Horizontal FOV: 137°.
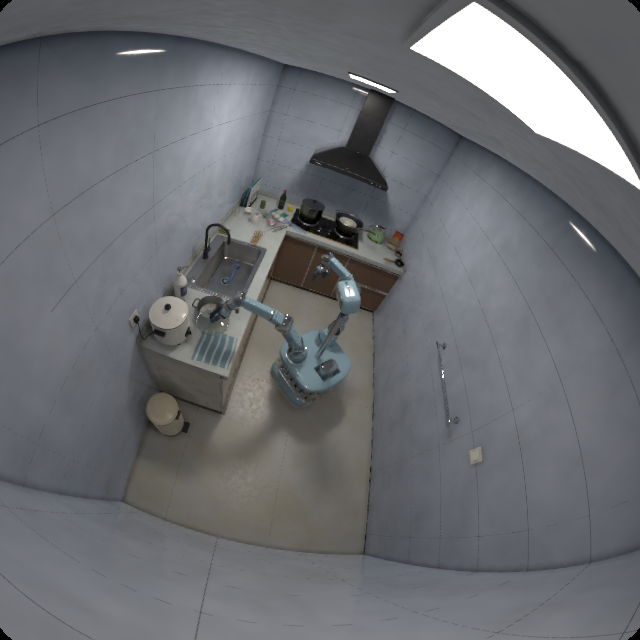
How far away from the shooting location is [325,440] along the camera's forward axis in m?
2.224

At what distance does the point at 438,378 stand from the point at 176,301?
70.79 inches

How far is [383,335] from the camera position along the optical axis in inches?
115.48

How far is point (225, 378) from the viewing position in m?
1.507

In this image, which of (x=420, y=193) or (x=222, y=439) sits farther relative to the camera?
(x=420, y=193)

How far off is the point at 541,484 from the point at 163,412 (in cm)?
219.4

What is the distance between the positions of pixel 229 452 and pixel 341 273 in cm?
166.8

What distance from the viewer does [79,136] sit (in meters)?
0.444

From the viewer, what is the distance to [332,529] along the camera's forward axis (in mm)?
1718

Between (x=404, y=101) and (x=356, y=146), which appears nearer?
(x=404, y=101)

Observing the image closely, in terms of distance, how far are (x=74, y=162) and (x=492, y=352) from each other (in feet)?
6.750

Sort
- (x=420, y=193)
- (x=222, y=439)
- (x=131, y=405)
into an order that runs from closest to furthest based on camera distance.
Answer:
(x=131, y=405) → (x=222, y=439) → (x=420, y=193)

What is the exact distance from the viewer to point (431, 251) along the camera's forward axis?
2.357 m

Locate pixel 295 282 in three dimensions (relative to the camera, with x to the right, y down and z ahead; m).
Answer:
(-0.294, -0.451, 3.189)

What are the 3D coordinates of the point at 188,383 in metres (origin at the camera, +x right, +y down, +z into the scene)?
(-0.926, 0.447, 1.695)

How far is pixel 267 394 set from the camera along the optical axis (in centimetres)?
233.1

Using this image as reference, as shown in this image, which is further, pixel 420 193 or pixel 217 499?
pixel 420 193

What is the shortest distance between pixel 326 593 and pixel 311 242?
2805mm

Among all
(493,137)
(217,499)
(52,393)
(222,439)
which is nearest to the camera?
(52,393)

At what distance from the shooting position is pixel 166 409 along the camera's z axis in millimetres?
1585

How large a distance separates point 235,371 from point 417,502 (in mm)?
1786

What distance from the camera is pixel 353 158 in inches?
89.09

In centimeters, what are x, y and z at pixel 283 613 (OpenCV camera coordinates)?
(-10.0, 80.1, 40.6)
